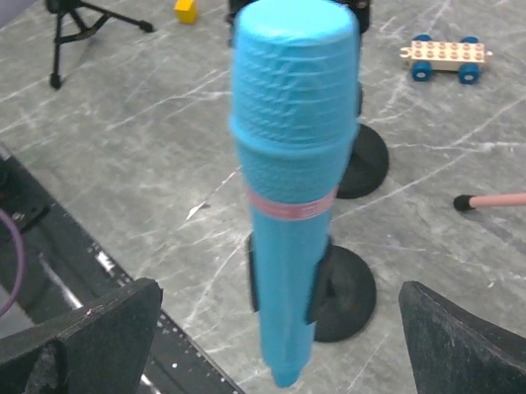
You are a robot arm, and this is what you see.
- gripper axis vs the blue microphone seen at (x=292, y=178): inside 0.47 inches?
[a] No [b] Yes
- [a] No
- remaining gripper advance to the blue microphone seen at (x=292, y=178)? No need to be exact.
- 1 inch
